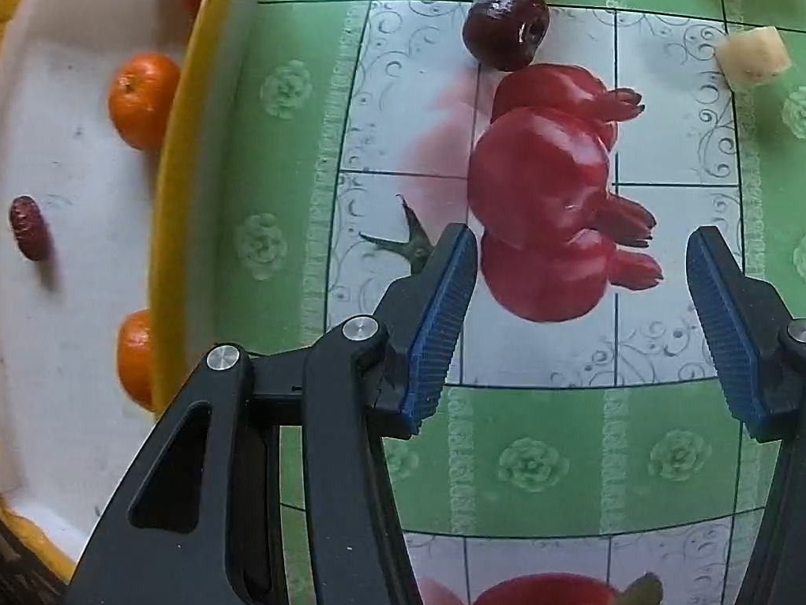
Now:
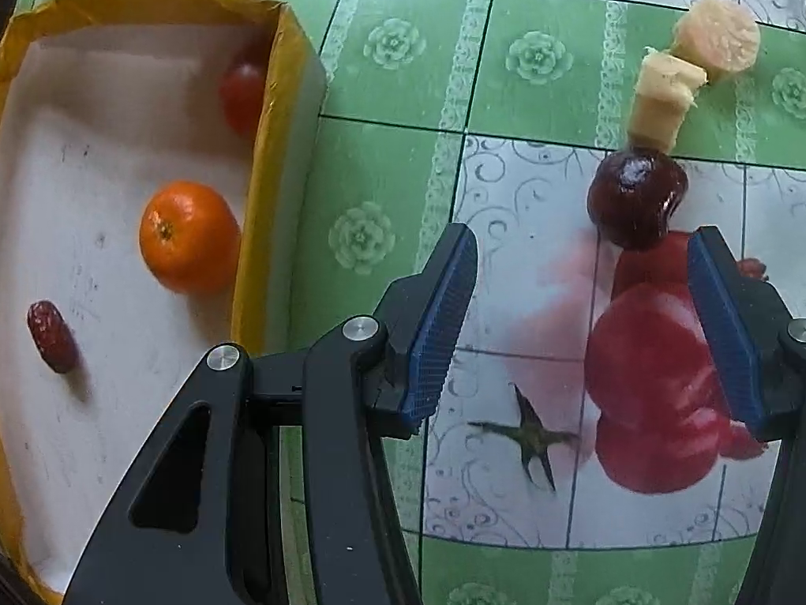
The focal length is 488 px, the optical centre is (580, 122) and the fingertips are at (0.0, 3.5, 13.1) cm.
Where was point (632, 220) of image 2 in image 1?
[496, 40]
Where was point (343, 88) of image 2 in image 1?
out of view
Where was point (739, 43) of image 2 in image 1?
out of view
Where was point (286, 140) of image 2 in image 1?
[227, 7]
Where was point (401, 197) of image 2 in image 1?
[318, 54]
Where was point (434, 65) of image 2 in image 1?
out of view
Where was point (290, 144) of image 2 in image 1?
[230, 12]
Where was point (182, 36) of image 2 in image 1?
out of view
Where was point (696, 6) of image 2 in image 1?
out of view
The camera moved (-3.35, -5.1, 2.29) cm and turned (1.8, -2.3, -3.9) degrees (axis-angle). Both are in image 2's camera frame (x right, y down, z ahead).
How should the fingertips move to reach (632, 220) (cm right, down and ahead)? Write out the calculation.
Same point in image 1: (496, 40)
Lens distortion: small
Without the rotation = (496, 40) rotated by (-1.8, 2.3, 3.9) degrees = (522, 51)
Parallax in y = 51 - 220 = -169 px
Pixels from centre = 51 - 122 = -71 px
Depth = (focal length * move down - pixels from centre * move ahead) / parallax = (488 * (-5.1) - (-71) * 2.29) / (-169) = (-2488.8 - (-162.59)) / (-169) = -2326.21 / (-169) = 13.8 cm
Right of the camera = (x - centre x) * depth / focal length = (632 - 580) * 13.8 / 488 = 1.5 cm
Down from the camera = (y - centre y) * depth / focal length = (220 - 122) * 13.8 / 488 = 2.8 cm
Offset = (right, down, depth) - fingertips = (1.5, 2.8, 13.8) - (0.0, 3.5, 13.1) = (1.5, -0.7, 0.7) cm
Between the fingers? maybe
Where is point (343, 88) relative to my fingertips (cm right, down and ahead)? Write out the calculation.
Same point in image 1: out of view, so can't triangulate
Depth ~ 15.5 cm
Right of the camera ~ -8.2 cm
Down from the camera ~ -1.2 cm
Offset = (right, down, depth) - fingertips = (-8.2, -1.2, 15.5) - (0.0, 3.5, 13.1) = (-8.2, -4.7, 2.4) cm
Between the fingers? no
